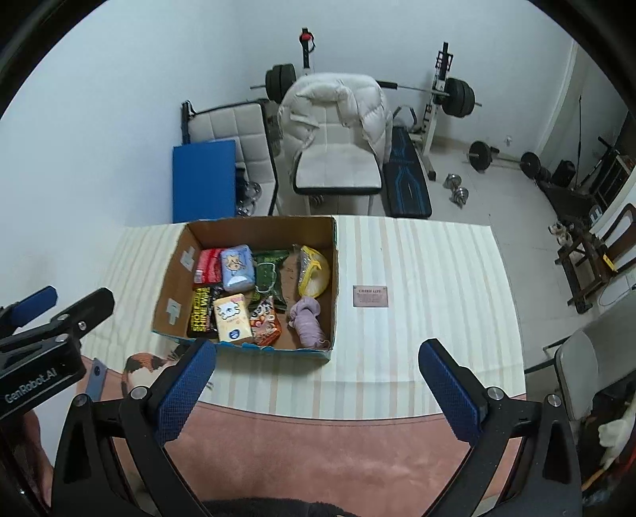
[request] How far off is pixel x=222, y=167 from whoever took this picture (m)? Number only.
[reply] 0.924
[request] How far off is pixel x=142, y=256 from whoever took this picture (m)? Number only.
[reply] 0.592
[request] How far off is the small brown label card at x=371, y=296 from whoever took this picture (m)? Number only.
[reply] 0.498
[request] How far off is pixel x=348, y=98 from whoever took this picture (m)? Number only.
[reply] 1.021
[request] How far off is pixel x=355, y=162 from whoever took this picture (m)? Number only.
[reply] 1.177
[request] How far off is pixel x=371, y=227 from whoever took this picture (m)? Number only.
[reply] 0.585
